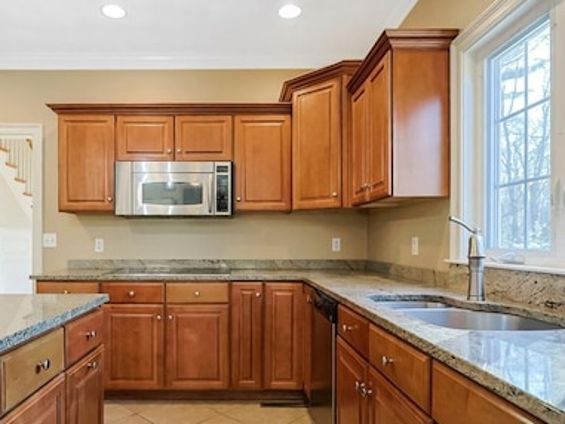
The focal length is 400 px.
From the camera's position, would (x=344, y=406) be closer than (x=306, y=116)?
Yes

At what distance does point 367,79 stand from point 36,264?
9.70 feet

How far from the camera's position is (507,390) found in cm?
74

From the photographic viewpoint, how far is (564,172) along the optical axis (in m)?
1.61

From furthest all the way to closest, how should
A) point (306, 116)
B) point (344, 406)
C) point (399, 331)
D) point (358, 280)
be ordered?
1. point (306, 116)
2. point (358, 280)
3. point (344, 406)
4. point (399, 331)

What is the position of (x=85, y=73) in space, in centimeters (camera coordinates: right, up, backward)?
(-172, 120, -333)

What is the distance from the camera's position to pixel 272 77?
3.55 meters

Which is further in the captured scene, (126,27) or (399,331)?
(126,27)

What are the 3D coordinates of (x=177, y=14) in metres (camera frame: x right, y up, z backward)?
(-0.76, 1.39, -2.83)

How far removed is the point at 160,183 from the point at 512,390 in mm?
2719

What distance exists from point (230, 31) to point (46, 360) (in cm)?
273

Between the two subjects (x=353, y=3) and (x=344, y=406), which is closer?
(x=344, y=406)

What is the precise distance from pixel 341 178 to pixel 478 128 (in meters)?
1.00

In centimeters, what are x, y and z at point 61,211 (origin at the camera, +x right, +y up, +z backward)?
(-179, 0, -299)

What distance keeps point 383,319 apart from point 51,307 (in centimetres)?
114

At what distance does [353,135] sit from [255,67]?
122 centimetres

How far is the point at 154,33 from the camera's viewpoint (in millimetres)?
3060

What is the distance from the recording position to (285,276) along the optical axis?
2.85 meters

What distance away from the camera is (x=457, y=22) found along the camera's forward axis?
225 cm

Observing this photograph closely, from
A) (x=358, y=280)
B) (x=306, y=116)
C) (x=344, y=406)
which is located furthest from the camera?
(x=306, y=116)

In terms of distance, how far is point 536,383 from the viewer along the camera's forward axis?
739 mm

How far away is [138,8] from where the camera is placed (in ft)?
8.94

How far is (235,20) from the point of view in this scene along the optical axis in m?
2.95
